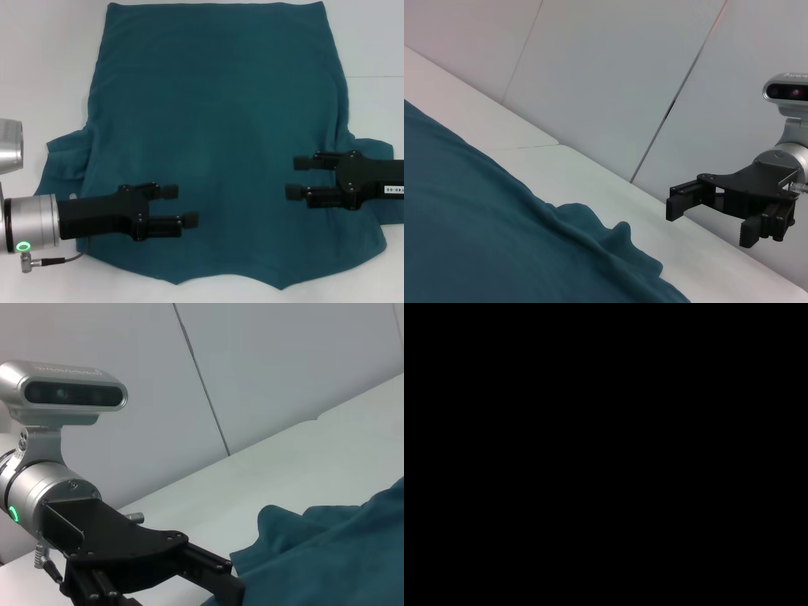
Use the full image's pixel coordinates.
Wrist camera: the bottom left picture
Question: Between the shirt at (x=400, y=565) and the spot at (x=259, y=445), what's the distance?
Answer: Approx. 0.454 metres

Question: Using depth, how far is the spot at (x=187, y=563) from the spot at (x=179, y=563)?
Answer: Approx. 0.006 metres

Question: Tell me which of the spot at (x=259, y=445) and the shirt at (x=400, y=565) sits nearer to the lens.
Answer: The shirt at (x=400, y=565)

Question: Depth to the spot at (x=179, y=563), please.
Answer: Approx. 0.404 metres

